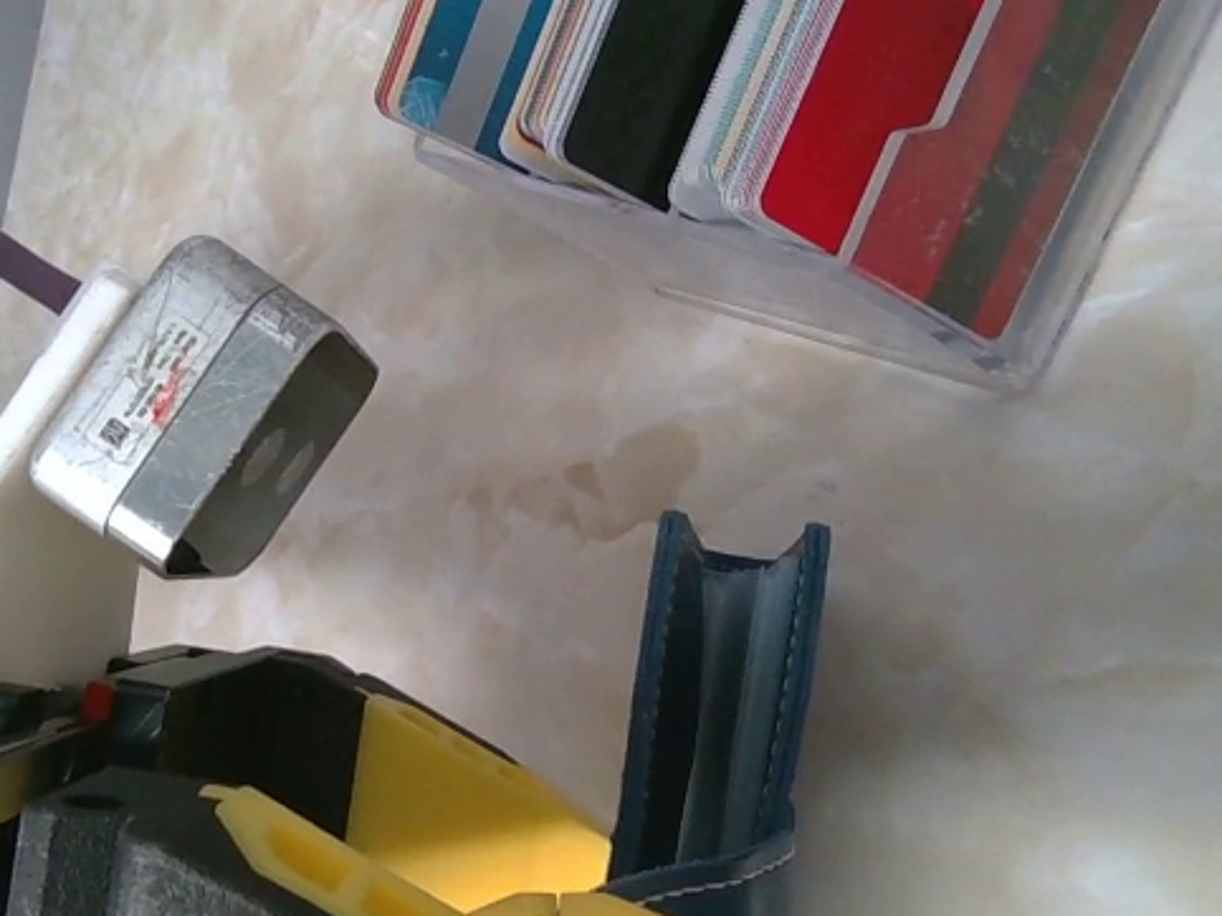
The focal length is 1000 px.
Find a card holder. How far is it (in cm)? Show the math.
Position in the image: (722, 684)
Edges: (628, 727), (799, 743)
Apparent span = √((799 − 628)² + (743 − 727)²) = 172 px
Actual span ≈ 3.0 cm
Depth = focal length × actual span / apparent span = 1000 × 3.0 / 172 = 17.4 cm
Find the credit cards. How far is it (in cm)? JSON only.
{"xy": [760, 79], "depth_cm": 15.5}
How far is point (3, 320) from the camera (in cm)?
57.1
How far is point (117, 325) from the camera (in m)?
0.134
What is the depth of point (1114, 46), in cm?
16.5
